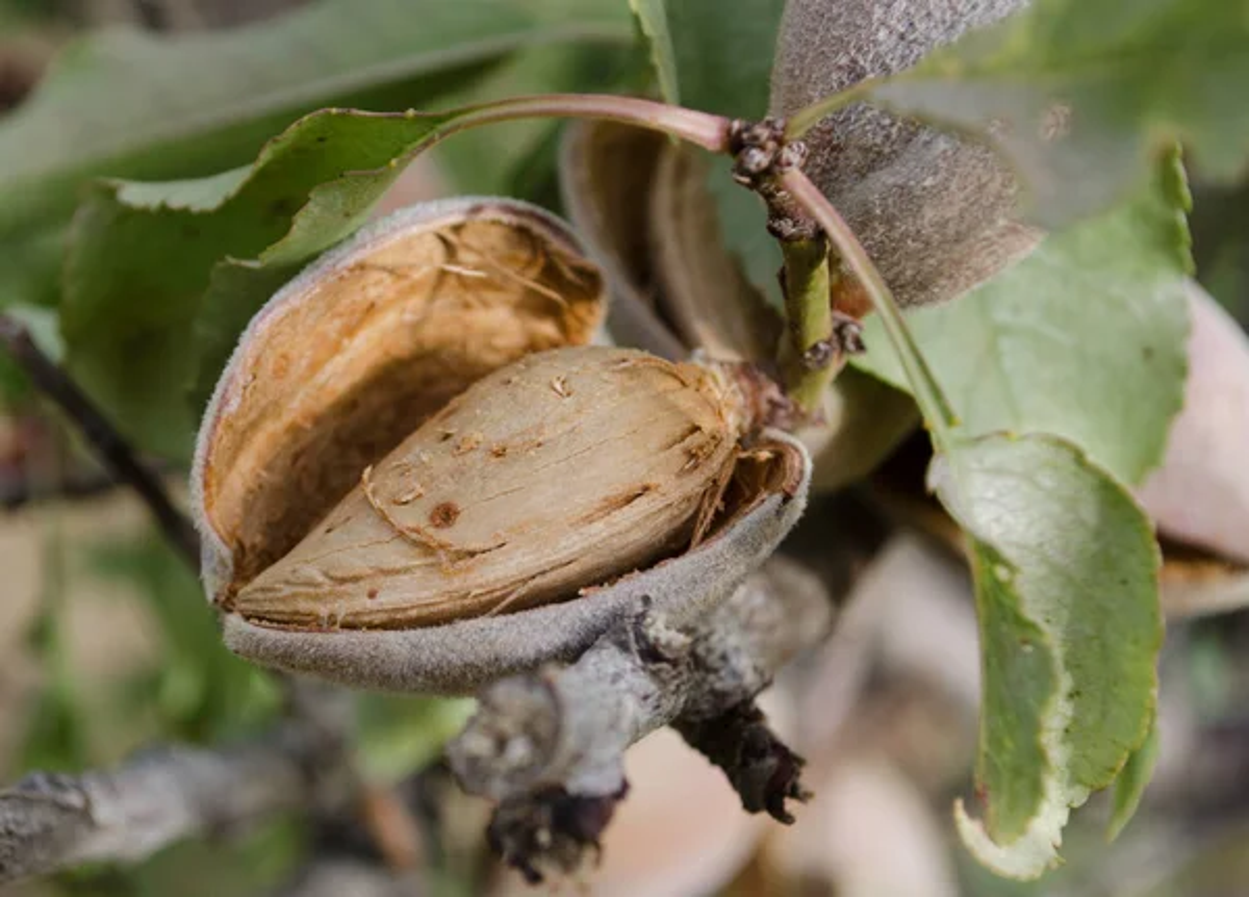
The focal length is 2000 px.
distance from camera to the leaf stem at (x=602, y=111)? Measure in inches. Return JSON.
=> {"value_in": 5.1}
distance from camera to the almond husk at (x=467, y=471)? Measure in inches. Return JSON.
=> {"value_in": 5.2}
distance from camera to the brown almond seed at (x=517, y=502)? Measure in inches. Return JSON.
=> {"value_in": 5.1}
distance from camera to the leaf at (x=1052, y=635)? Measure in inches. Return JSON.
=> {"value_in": 5.2}
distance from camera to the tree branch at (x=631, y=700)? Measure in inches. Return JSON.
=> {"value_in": 4.6}
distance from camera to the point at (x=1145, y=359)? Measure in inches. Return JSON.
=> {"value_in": 6.4}
